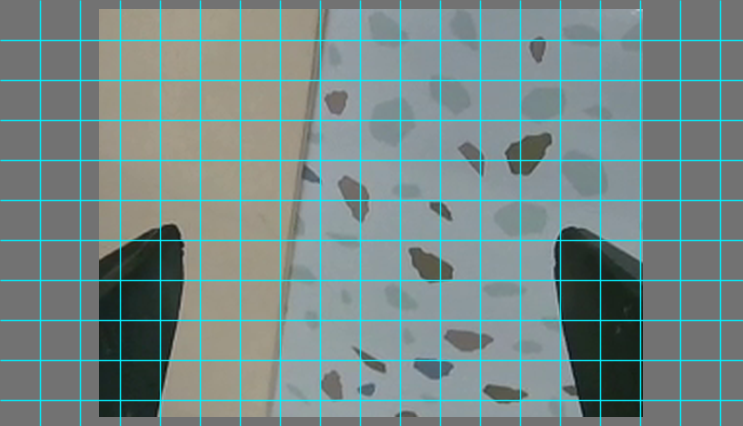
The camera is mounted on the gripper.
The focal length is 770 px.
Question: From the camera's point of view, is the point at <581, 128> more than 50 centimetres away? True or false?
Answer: False.

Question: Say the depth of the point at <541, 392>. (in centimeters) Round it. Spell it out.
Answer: Thirty-two centimetres.

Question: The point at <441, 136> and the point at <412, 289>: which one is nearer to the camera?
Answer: The point at <441, 136>.

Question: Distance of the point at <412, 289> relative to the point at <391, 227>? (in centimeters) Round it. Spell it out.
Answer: Three centimetres.

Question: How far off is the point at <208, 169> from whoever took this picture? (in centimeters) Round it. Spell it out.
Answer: Thirty-two centimetres.

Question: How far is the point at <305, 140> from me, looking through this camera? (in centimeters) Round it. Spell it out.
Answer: Thirty centimetres.

